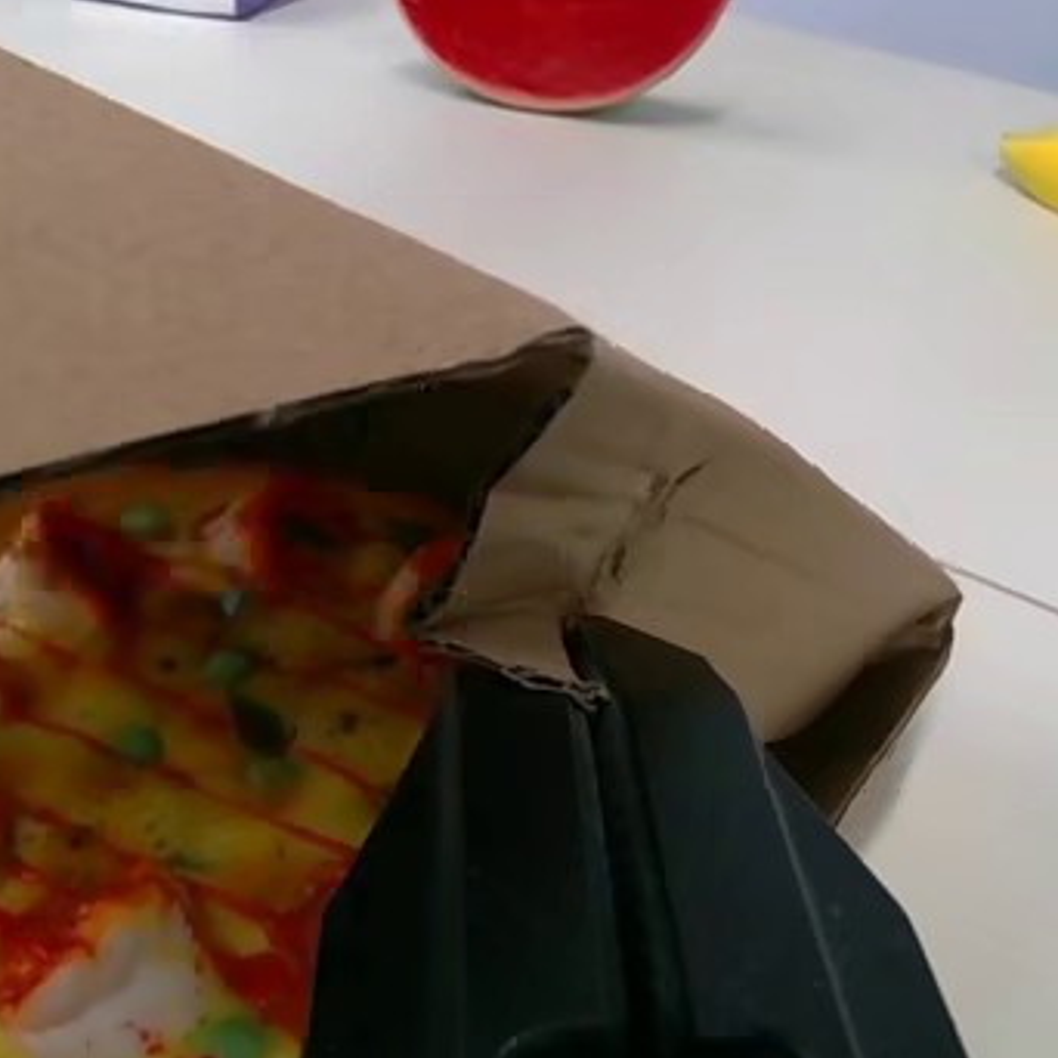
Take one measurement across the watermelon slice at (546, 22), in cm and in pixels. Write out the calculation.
Actual size ≈ 12.2 cm
Edges: (400, 8), (702, 38)
Apparent size = √((702 - 400)² + (38 - 8)²) = 303 px
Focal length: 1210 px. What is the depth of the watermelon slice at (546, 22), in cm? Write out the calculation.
Distance = focal length · actual size / apparent size = 1210 · 12.2 / 303 = 48.7 cm
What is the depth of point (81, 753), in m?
0.204
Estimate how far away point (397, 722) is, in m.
0.215
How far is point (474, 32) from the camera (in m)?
0.482
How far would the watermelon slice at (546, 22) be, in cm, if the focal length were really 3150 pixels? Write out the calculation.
Distance = focal length · actual size / apparent size = 3150 · 12.2 / 303 = 126.8 cm
